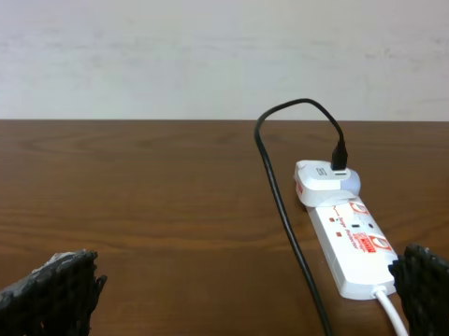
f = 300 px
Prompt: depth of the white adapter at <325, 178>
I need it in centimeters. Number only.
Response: 33.5

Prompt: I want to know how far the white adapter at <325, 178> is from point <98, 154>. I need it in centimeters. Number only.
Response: 35.4

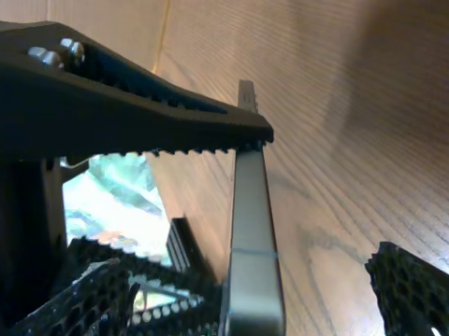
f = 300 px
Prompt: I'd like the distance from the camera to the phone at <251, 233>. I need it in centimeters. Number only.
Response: 6.2

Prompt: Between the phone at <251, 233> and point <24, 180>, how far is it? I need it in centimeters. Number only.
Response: 8.0

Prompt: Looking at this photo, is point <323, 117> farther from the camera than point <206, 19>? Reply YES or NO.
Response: NO

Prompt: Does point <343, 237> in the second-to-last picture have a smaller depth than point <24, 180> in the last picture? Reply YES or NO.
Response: NO

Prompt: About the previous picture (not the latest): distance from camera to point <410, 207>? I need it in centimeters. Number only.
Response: 38.1

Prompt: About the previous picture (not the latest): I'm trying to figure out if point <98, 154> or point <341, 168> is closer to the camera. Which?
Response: point <341, 168>

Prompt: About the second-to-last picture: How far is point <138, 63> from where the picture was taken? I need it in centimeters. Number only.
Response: 56.4

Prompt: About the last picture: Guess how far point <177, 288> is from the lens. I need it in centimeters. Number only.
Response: 13.0

